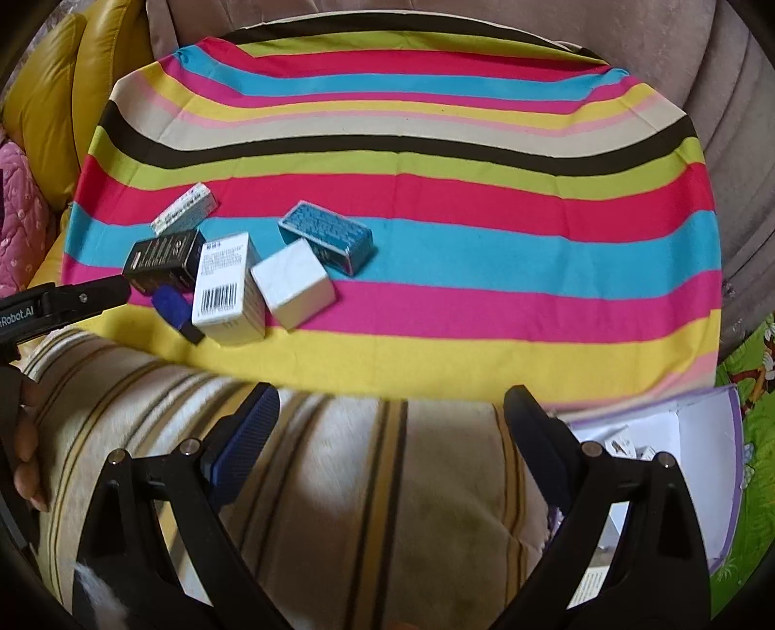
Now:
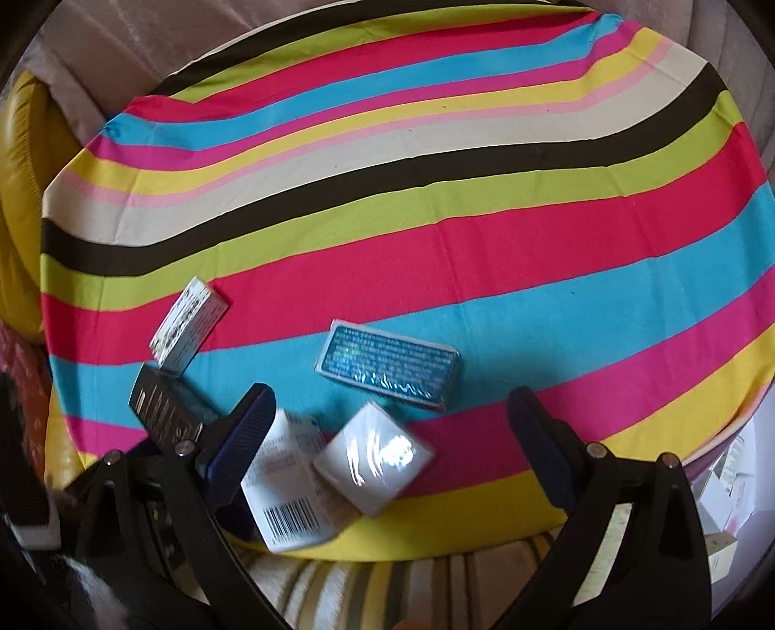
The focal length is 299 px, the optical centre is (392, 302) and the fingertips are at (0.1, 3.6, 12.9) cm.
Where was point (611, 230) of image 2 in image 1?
[535, 213]
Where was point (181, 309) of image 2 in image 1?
[185, 200]
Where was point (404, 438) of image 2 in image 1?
[316, 264]
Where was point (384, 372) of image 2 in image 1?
[319, 228]
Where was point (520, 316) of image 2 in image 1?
[430, 237]
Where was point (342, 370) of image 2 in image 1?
[294, 224]
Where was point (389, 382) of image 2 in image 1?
[319, 234]
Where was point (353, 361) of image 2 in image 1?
[303, 220]
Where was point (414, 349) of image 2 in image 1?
[343, 221]
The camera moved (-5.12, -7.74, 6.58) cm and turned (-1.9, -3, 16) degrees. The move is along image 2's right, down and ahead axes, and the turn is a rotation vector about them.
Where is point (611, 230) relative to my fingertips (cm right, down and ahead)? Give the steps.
In image 1: (535, 213)
Lens distortion: too large to triangulate
Depth ~ 18.4 cm
Right of the camera ~ 17.3 cm
Down from the camera ~ -5.6 cm
From the fingertips = (right, down, depth) - fingertips = (17.3, -5.6, 18.4) - (0.1, 3.6, 12.9) = (17.2, -9.2, 5.5) cm
If I closed now, would that point be between the fingertips? no
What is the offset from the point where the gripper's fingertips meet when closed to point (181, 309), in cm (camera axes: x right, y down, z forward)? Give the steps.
In image 1: (185, 200)
Lens distortion: too large to triangulate
Depth ~ 18.6 cm
Right of the camera ~ -16.0 cm
Down from the camera ~ 0.6 cm
From the fingertips = (right, down, depth) - fingertips = (-16.0, 0.6, 18.6) - (0.1, 3.6, 12.9) = (-16.1, -3.0, 5.7) cm
If I closed now, would that point be between the fingertips? no
